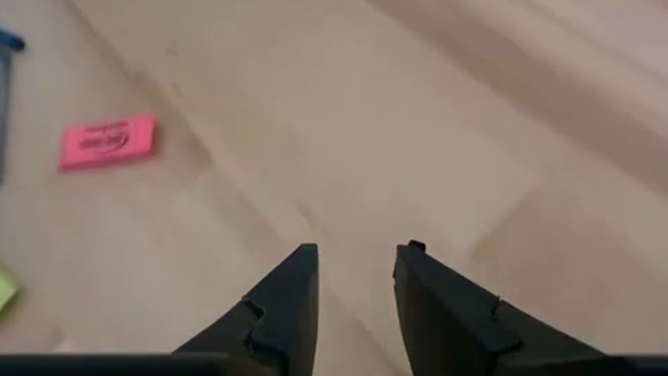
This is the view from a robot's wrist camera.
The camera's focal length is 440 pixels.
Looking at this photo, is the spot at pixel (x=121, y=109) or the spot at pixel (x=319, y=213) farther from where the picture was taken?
the spot at pixel (x=121, y=109)
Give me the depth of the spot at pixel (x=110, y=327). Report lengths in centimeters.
roughly 17.4 cm
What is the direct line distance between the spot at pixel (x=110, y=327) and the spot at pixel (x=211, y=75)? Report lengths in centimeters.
roughly 12.4 cm
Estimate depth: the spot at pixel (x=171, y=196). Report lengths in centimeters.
roughly 19.4 cm
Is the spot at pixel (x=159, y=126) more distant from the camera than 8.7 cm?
yes
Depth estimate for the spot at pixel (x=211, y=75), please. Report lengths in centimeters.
roughly 21.8 cm
